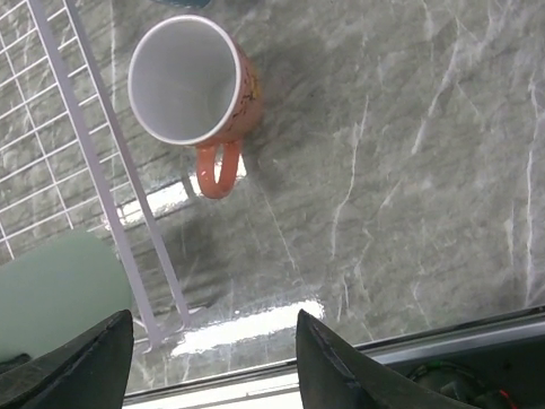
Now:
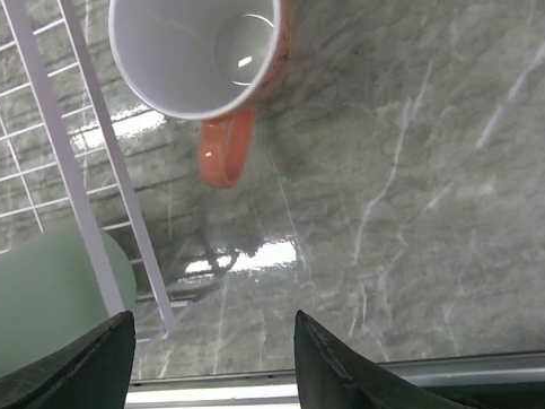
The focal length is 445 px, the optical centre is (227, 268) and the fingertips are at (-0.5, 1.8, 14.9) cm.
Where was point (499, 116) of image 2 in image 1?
[424, 128]
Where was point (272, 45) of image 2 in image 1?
[237, 86]
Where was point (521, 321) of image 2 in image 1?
[476, 290]
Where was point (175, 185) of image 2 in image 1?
[186, 212]
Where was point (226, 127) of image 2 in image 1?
[216, 152]
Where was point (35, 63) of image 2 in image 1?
[81, 125]
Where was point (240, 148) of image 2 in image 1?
[231, 171]
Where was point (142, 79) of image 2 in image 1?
[153, 120]
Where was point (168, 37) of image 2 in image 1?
[175, 96]
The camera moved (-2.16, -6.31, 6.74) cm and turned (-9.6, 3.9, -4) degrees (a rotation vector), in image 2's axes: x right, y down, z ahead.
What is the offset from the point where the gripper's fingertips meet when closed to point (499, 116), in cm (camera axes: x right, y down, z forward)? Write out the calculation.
Match in image 1: (424, 128)
Lens distortion: small
Without the rotation = (424, 128) rotated by (9.6, -3.9, 4) degrees = (413, 60)
Shift in x = 413 − 499 = -86 px
Pixels from centre = 413 − 227 = 186 px
Depth = (focal length × move right − pixels from centre × move ahead) / shift = (445 × (-2.16) − 186 × 6.74) / (-86) = (-961.2 − 1253.64) / (-86) = -2214.84 / (-86) = 25.8 cm
Right of the camera ≈ 16.0 cm
Down from the camera ≈ -8.9 cm
From the fingertips = (right, down, depth) − fingertips = (16.0, -8.9, 25.8) − (-0.5, 1.8, 14.9) = (16.5, -10.7, 10.9) cm
Is that point where the fingertips would close? no
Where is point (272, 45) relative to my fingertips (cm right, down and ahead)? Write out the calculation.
Match in image 1: (237, 86)
Lens distortion: small
Without the rotation = (237, 86) rotated by (9.6, -3.9, 4) degrees = (223, -8)
Shift in y = -8 − 45 = -53 px
Pixels from centre = -8 − 268 = -276 px
Depth = (focal length × move down − pixels from centre × move ahead) / shift = (445 × (-6.31) − (-276) × 6.74) / (-53) = (-2807.95 − (-1860.24)) / (-53) = -947.71 / (-53) = 17.9 cm
Right of the camera = (x − centre x) × depth / focal length = (272 − 227) × 17.9 / 445 = 1.8 cm
Down from the camera = (y − centre y) × depth / focal length = (45 − 268) × 17.9 / 445 = -9.0 cm
From the fingertips = (right, down, depth) − fingertips = (1.8, -9.0, 17.9) − (-0.5, 1.8, 14.9) = (2.3, -10.8, 3.0) cm
Is that point where the fingertips would close? no
